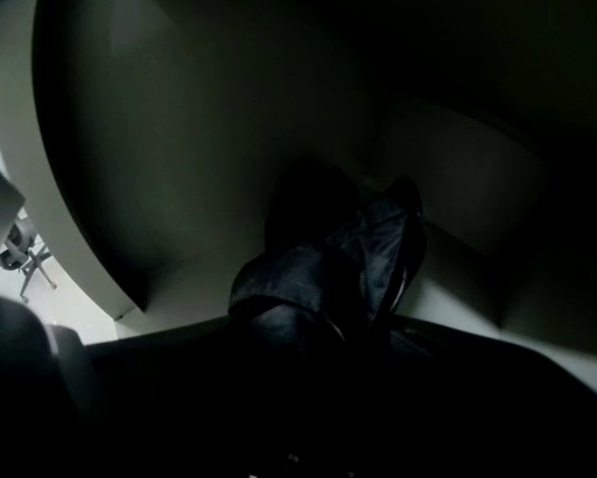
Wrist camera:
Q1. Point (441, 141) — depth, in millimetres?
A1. 197mm.

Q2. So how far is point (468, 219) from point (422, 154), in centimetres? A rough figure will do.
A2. 13cm.

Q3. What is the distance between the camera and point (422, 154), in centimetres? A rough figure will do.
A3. 23cm.

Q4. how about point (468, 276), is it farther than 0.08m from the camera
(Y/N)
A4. Y.

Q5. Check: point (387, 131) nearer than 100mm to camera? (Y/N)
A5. N.

